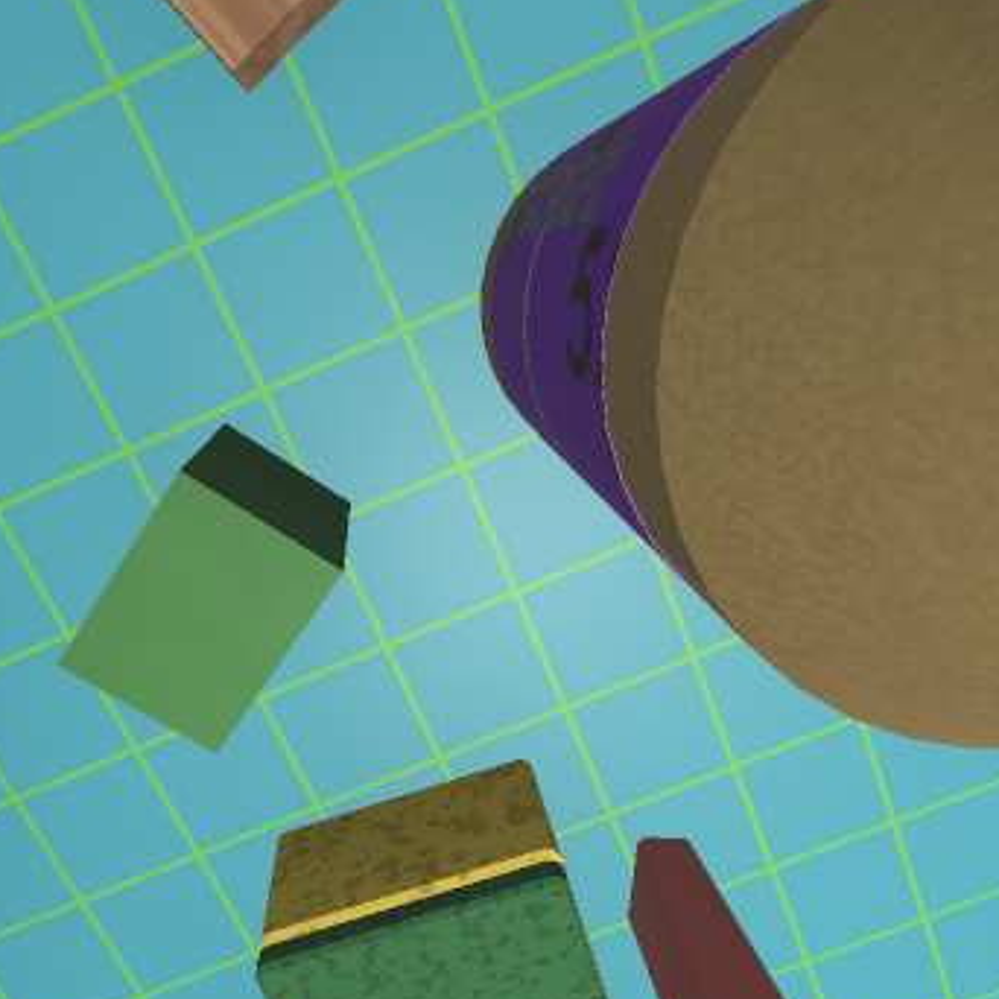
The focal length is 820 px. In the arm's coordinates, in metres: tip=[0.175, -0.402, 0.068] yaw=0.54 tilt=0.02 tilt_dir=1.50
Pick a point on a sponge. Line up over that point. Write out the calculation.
Sponge: at (451, 991)
Where the gripper would land: (323, 669)
Error right in the picture ~ 0.025 m
Error up in the picture ~ -0.043 m
Picture right, in the arm's axes = (cos(yaw), sin(yaw)) = (cos(0.54), sin(0.54)) = (0.858, 0.514)
Picture up, in the arm's axes = (-sin(yaw), cos(yaw)) = (-0.514, 0.858)
Move = error right * picture right + error up * picture up = 0.025 * (0.858, 0.514) + (-0.043) * (-0.514, 0.858) = (0.044, -0.024) m
New position = tip + move = (0.175, -0.402) + (0.044, -0.024) = (0.219, -0.426) m
Length of the move = sqrt(0.044**2 + (-0.024)**2) = 0.050 m
Lined up to begin with (within 0.02 m)? 0.050 >= 0.02, so no
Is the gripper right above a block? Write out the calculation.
Block: at (214, 588)
Where the gripper would land: (323, 669)
Error right in the picture ~ -0.014 m
Error up in the picture ~ 0.034 m
Picture right, in the arm's axes = (cos(yaw), sin(yaw)) = (cos(0.54), sin(0.54)) = (0.858, 0.514)
Picture up, in the arm's axes = (-sin(yaw), cos(yaw)) = (-0.514, 0.858)
Move = error right * picture right + error up * picture up = -0.014 * (0.858, 0.514) + 0.034 * (-0.514, 0.858) = (-0.029, 0.022) m
New position = tip + move = (0.175, -0.402) + (-0.029, 0.022) = (0.146, -0.380) m
Length of the move = sqrt((-0.029)**2 + 0.022**2) = 0.036 m
Lined up (within 0.02 m)? 0.036 >= 0.02, so no
